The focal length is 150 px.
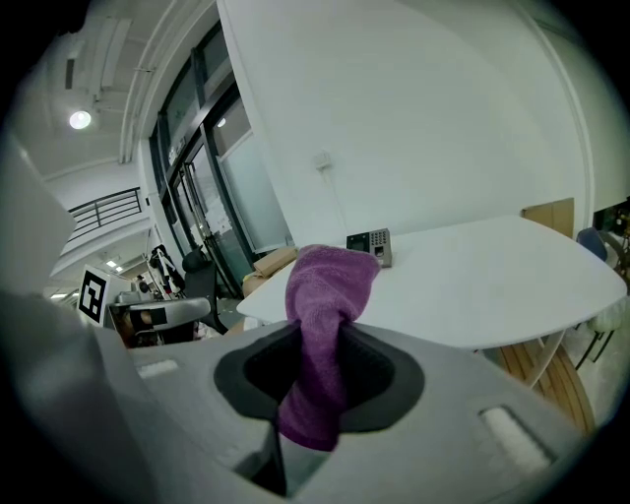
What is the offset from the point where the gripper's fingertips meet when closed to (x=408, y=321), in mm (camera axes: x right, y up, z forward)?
(182, -83, 135)

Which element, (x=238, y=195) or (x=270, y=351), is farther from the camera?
(x=238, y=195)

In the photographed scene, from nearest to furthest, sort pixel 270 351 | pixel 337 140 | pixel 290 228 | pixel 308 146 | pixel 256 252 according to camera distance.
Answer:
pixel 270 351 → pixel 337 140 → pixel 308 146 → pixel 290 228 → pixel 256 252

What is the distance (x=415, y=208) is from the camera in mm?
676

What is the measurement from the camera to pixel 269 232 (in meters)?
1.59

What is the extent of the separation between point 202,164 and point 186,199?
0.71 meters

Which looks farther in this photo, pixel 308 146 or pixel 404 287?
pixel 308 146

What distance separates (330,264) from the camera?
111mm

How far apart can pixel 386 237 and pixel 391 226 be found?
0.37 meters

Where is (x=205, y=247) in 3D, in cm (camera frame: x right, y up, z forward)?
(-185.2, 4.4, 215.3)

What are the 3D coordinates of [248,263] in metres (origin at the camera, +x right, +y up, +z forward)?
(-0.873, -0.169, 1.822)

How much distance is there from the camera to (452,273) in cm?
29.5

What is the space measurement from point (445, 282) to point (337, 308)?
0.34 meters

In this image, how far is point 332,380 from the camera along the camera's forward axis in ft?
0.28

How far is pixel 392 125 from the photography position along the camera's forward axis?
1.863 ft

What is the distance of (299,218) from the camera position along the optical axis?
38.32 inches

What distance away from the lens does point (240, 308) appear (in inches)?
21.51

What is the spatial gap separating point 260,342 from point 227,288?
2.82 metres

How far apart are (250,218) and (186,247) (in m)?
2.33

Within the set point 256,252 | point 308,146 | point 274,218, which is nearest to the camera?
point 308,146

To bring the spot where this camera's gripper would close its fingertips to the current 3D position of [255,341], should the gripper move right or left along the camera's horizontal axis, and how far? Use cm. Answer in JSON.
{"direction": "left", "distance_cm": 2.5}

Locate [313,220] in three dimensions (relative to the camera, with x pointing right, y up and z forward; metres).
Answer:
(-0.017, 0.190, 0.953)

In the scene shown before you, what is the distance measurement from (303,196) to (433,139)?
0.79m

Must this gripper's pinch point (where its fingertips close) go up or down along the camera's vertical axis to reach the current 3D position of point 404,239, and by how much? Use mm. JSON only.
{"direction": "up", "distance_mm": 100}

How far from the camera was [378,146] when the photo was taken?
2.094ft

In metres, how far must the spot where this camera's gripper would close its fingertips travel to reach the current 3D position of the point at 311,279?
0.03
